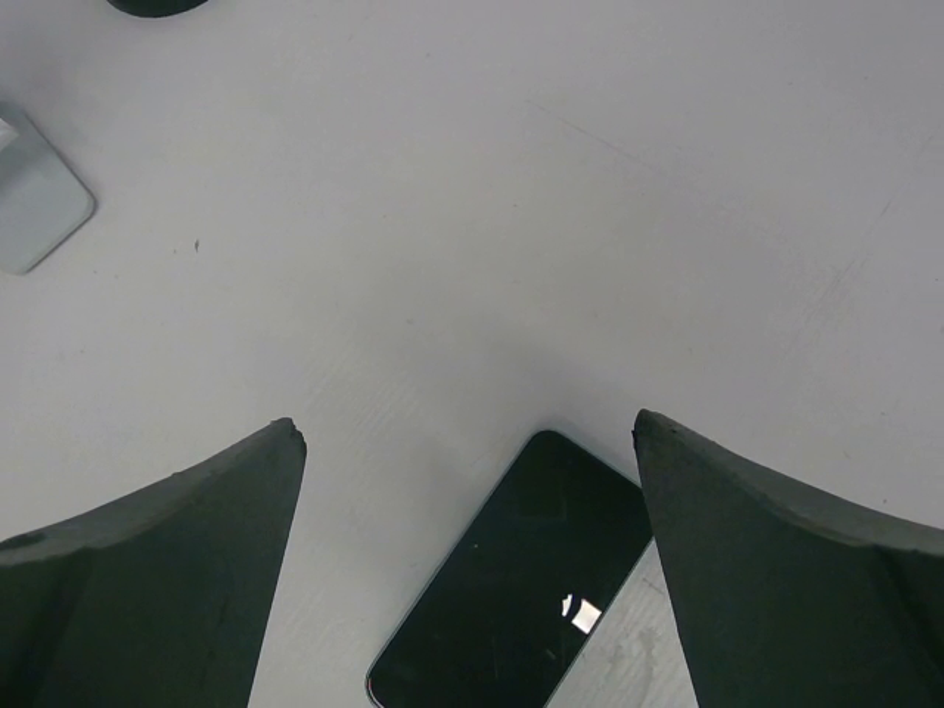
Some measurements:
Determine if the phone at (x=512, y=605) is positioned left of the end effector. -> no
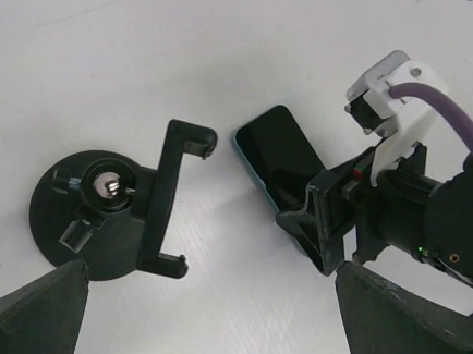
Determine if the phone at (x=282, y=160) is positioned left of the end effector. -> no
